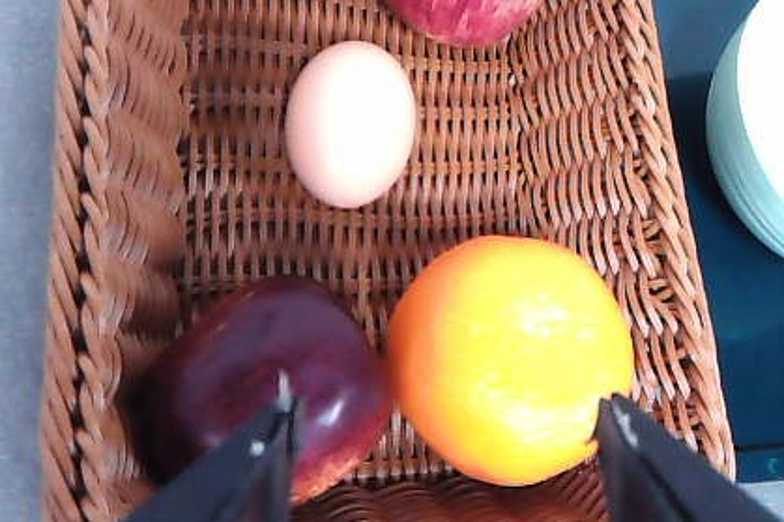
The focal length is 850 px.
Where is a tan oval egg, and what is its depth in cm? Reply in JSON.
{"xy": [352, 111], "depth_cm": 27.3}
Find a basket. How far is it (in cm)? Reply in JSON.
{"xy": [543, 135], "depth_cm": 33.2}
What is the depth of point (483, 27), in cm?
30.5
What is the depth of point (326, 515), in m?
0.257
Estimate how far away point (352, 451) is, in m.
0.230
